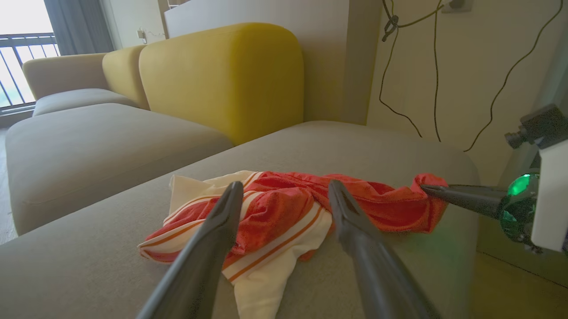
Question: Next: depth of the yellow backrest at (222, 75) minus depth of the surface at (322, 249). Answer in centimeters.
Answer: 45.7 centimeters

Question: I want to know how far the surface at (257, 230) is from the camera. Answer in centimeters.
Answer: 20.6 centimeters

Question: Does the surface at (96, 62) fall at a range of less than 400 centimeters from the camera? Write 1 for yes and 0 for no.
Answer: 1

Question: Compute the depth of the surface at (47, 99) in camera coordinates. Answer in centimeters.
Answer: 147.3 centimeters

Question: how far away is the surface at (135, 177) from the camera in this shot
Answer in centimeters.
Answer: 53.0 centimeters

